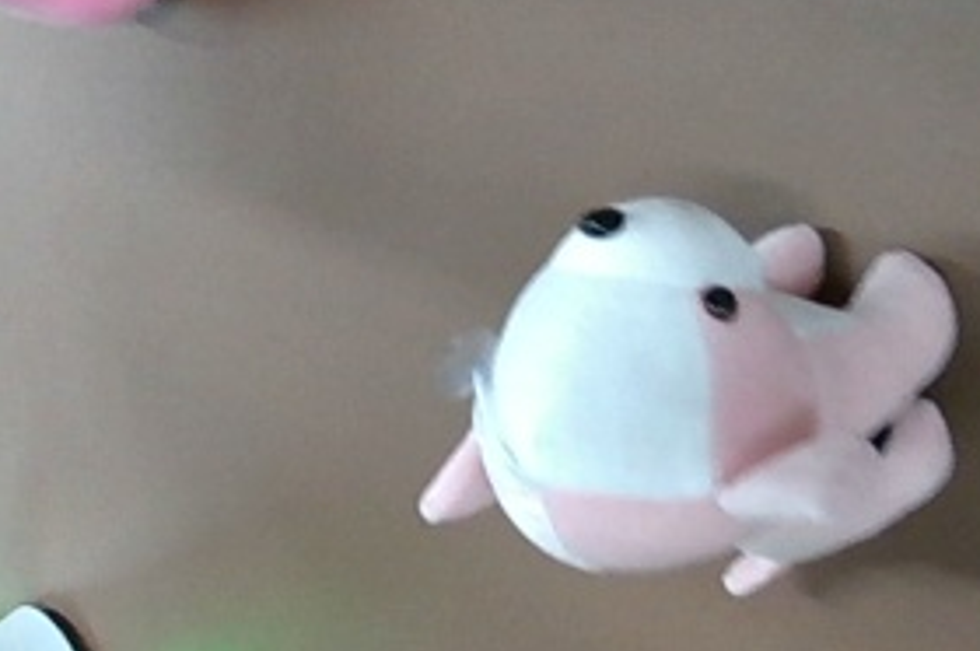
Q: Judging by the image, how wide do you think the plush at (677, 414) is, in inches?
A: 4.0 inches
